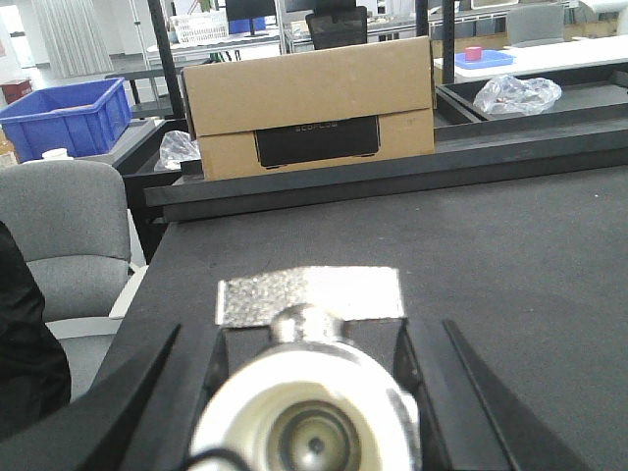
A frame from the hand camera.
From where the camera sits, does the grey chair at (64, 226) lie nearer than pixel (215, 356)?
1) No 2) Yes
1
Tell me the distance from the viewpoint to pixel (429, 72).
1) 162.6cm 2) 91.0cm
2
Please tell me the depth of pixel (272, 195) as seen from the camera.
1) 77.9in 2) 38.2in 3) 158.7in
2
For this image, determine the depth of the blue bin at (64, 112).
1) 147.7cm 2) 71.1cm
1
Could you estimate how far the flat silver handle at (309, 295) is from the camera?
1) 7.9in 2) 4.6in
2
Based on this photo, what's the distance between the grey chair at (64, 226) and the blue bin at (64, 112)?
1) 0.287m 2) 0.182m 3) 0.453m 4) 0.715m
3
